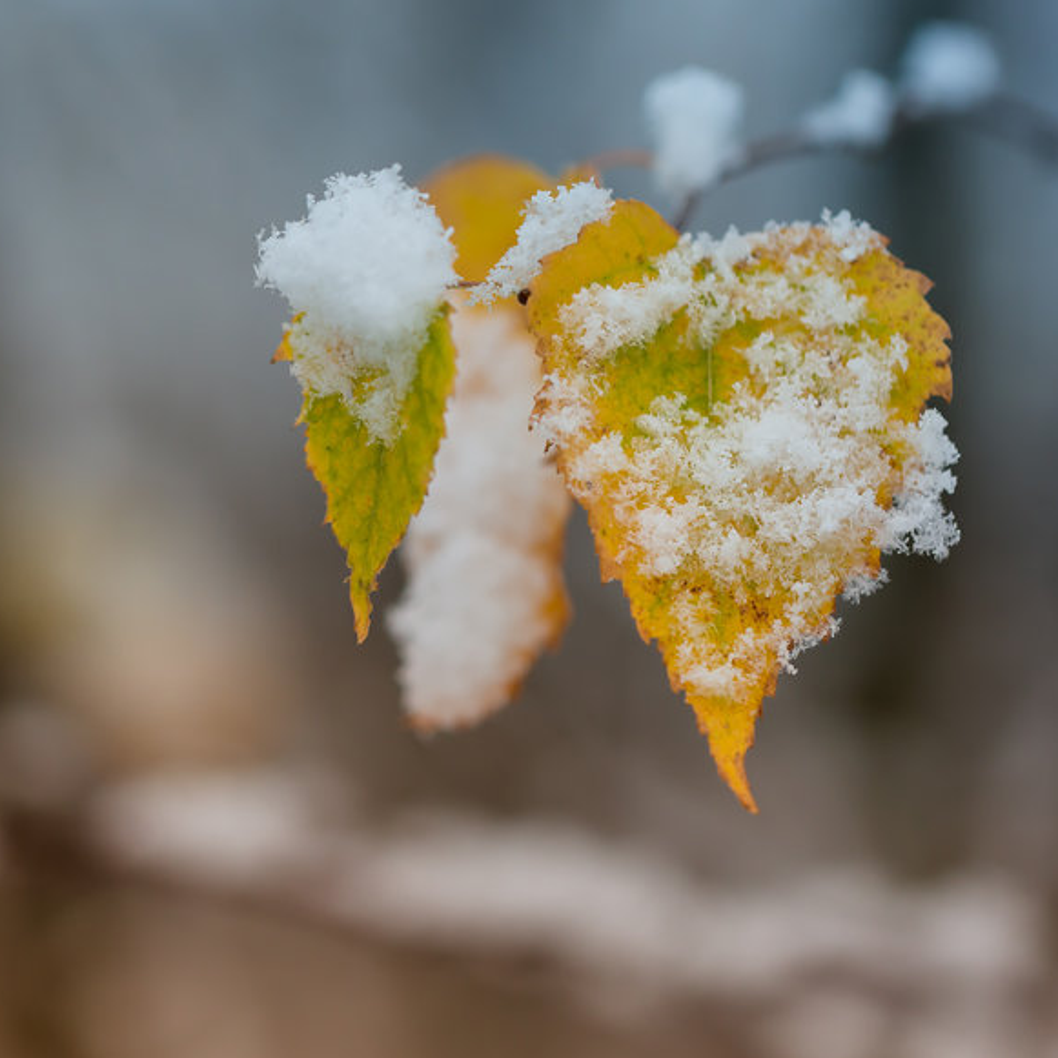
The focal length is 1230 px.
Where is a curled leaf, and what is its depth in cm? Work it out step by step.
Location: (485, 483)
Endpoints: (467, 723), (498, 161)
Apparent size = sqrt((498 - 467)^2 + (723 - 161)^2) = 563 px
Physical size: about 3.9 cm
Depth = focal length * physical size / apparent size = 1230 * 3.9 / 563 = 8.5 cm
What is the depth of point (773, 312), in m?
0.064
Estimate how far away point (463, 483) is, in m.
0.085
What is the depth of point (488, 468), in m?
0.085
